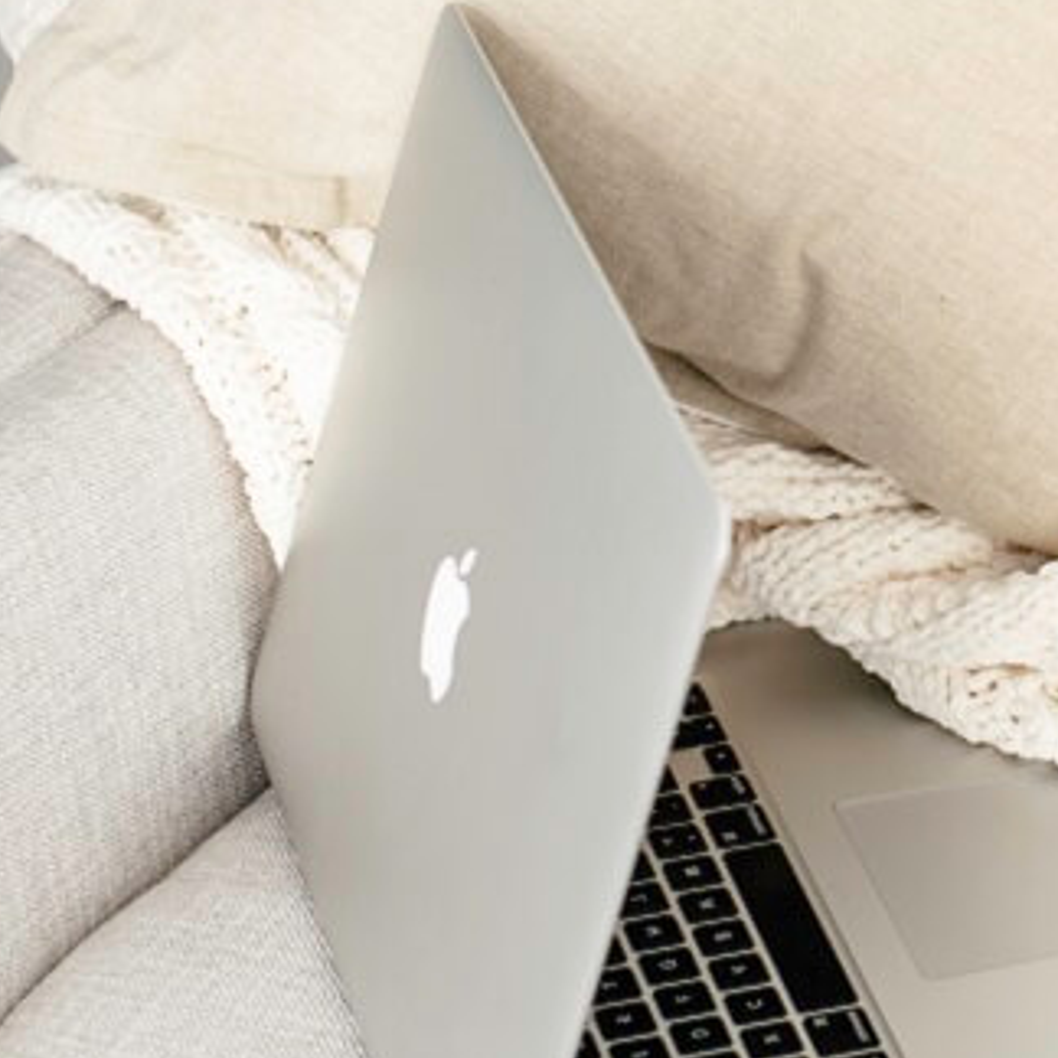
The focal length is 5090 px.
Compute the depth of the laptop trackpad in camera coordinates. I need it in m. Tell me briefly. 1.5 metres or so.
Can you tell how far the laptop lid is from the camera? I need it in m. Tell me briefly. Estimated at 1.4 metres.
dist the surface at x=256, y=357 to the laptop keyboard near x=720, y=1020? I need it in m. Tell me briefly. 0.3 metres
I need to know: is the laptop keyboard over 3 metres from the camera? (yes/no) No.
